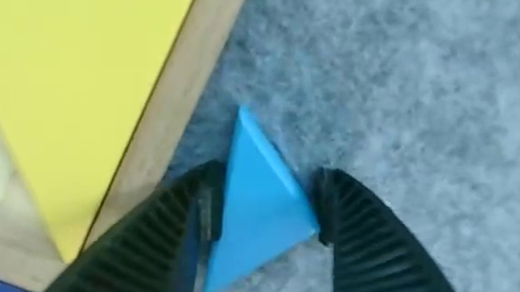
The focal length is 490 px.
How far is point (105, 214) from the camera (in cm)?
11.2
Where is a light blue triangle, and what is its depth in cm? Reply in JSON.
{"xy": [269, 217], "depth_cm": 11.1}
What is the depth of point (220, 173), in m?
0.114
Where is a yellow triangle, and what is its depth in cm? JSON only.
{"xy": [64, 12], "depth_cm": 10.2}
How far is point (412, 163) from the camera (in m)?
0.121
